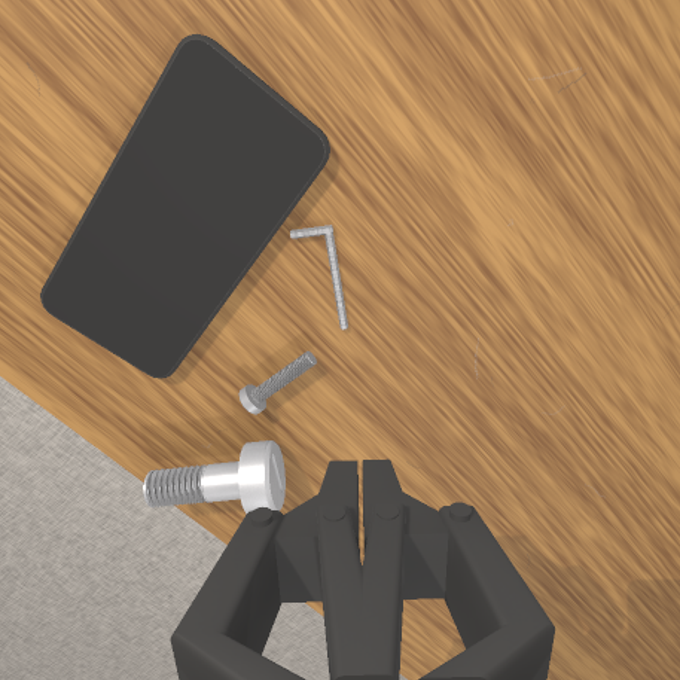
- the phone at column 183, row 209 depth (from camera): 22.7cm.
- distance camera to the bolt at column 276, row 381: 25.9cm.
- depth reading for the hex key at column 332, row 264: 23.9cm.
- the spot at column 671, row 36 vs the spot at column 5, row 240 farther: The spot at column 5, row 240.
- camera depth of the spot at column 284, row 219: 22.8cm.
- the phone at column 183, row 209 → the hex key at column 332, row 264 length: 6.8cm.
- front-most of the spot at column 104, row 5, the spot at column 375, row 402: The spot at column 104, row 5.
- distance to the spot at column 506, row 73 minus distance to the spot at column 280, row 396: -6.9cm.
